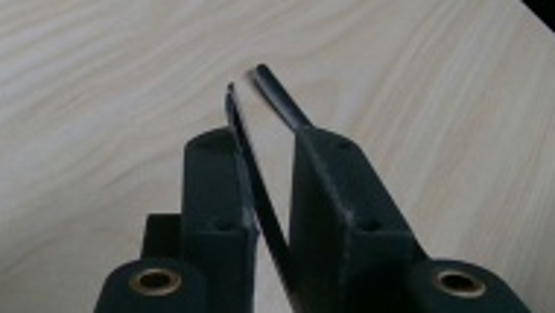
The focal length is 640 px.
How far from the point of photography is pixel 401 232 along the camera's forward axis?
0.078 m

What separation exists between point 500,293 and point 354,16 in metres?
0.224

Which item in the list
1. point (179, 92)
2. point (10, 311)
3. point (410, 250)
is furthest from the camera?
point (179, 92)

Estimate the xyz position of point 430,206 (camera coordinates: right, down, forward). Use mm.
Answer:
(55, 18, 239)

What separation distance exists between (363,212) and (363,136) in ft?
0.521

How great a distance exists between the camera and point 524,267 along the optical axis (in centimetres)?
25.0

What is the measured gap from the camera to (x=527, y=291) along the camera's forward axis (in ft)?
0.797

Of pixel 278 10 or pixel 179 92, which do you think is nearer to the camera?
pixel 179 92

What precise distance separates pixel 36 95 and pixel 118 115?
0.024 meters

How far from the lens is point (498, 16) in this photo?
369mm

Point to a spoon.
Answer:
(264,217)

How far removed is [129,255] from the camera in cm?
15.7

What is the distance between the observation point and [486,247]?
24.4cm

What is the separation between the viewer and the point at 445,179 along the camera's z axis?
25.3 cm

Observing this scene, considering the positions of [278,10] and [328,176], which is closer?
[328,176]

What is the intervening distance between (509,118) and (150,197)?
0.662 feet

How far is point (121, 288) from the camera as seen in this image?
67mm

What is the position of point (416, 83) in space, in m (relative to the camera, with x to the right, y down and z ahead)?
(0.059, -0.032, 0.279)
